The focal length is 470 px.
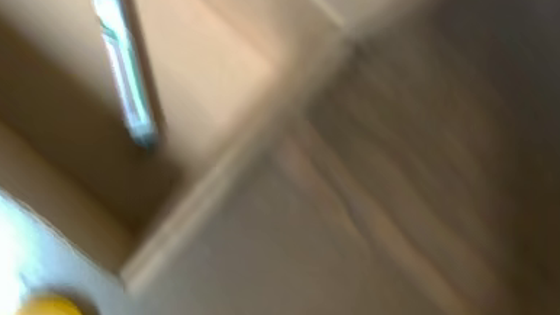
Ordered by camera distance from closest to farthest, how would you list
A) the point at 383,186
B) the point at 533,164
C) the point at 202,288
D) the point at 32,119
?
the point at 32,119
the point at 202,288
the point at 383,186
the point at 533,164

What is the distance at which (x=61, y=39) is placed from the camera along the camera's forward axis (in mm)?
257

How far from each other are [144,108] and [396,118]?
15.5cm

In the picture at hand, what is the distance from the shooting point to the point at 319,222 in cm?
29.8

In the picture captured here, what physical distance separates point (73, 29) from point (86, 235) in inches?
4.92

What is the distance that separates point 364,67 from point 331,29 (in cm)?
11.1

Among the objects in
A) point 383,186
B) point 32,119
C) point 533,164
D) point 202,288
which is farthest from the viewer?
point 533,164

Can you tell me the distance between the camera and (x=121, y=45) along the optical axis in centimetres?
25.5

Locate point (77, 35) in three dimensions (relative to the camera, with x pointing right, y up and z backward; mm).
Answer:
(-115, 70, -260)

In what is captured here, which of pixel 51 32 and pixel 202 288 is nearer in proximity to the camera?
pixel 51 32

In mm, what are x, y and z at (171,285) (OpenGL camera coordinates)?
(-66, -79, -279)

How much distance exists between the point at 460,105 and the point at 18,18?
0.885 feet

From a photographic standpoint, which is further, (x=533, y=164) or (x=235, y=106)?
(x=533, y=164)

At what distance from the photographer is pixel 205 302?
11.17 inches

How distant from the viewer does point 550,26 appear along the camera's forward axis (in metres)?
0.328

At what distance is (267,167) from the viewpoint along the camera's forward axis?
0.950 feet

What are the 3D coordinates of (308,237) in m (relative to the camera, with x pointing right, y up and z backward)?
(0.017, -0.050, -0.297)

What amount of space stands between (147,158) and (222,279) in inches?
3.44

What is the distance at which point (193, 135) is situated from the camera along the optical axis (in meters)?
0.276

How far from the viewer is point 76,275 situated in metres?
0.265

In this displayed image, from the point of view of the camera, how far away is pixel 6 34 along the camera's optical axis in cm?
24.9

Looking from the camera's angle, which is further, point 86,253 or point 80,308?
point 80,308

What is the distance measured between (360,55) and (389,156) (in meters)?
0.064
